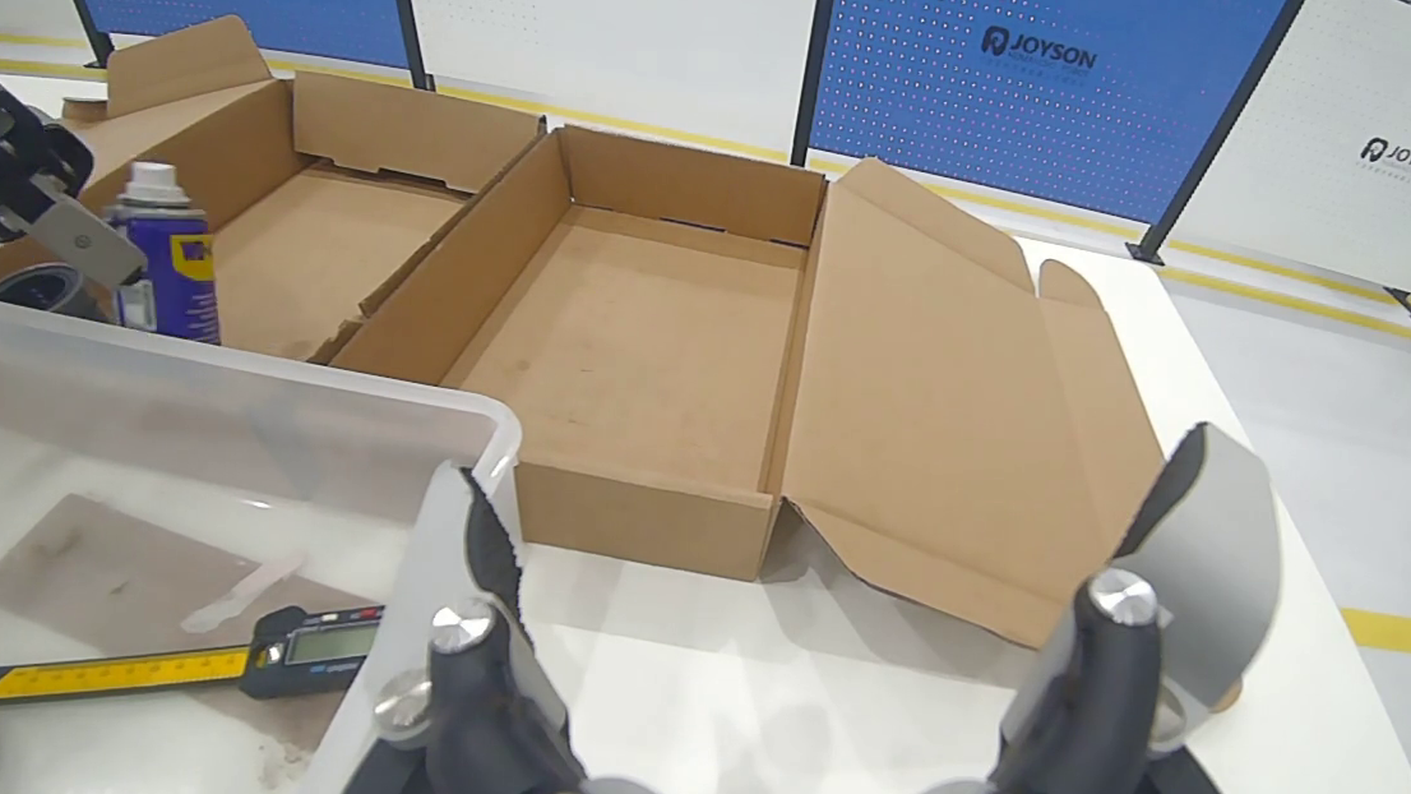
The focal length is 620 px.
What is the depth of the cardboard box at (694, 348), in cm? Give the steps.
Physical size ≈ 47.6 cm
Opposite edges: (396, 286), (1156, 445)
Size in the image = √((1156 - 396)² + (445 - 286)²) = 776 px
Distance = focal length × physical size / size in the image = 620 × 47.6 / 776 = 38.0 cm
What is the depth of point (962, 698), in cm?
28.0
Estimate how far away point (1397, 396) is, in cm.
197.5
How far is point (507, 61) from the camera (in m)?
2.27
